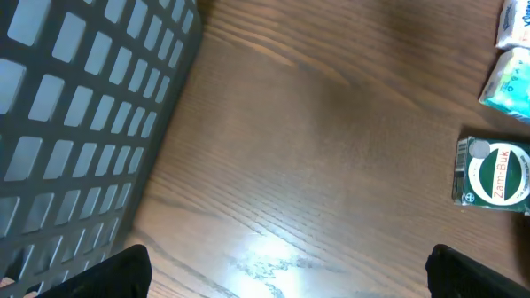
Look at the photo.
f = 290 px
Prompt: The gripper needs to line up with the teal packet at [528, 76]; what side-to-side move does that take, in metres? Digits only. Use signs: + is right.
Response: 0.217

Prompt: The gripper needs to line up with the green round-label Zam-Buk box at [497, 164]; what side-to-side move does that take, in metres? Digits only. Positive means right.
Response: 0.192

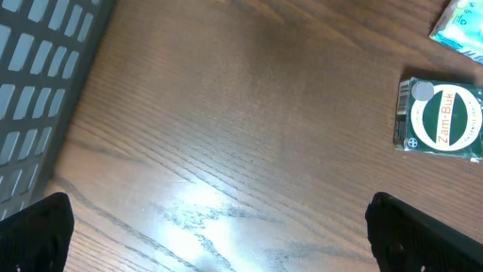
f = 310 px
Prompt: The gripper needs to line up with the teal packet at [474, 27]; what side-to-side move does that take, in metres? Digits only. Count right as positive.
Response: 0.217

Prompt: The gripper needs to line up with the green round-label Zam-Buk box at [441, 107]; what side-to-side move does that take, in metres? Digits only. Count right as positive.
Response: 0.191

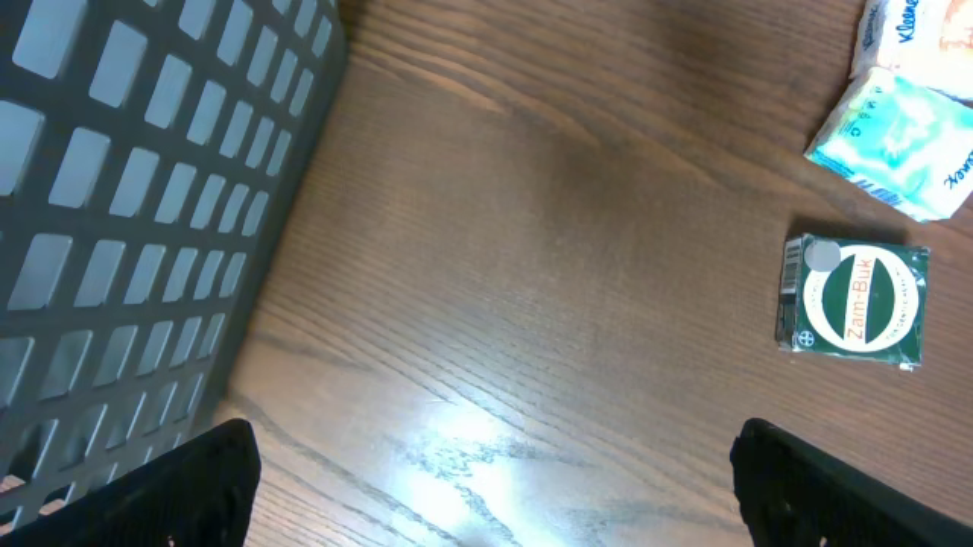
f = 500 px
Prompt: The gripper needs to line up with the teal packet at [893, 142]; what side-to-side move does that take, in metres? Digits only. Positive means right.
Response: 0.211

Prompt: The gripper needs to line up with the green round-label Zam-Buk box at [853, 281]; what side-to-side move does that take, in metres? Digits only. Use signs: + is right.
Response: 0.191

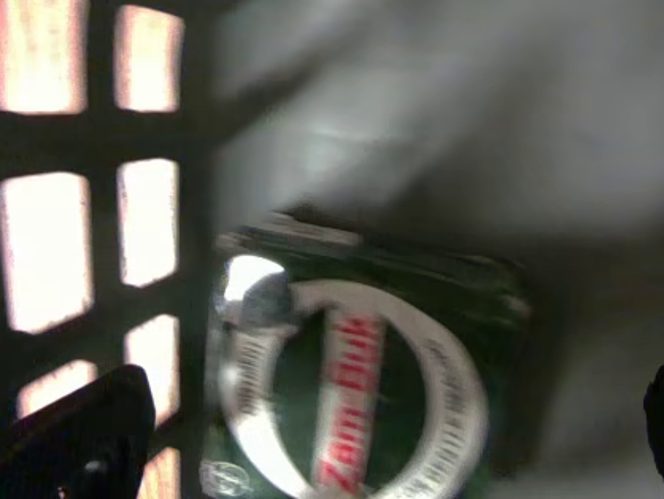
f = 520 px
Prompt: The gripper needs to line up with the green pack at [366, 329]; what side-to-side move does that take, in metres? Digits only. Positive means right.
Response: -0.005

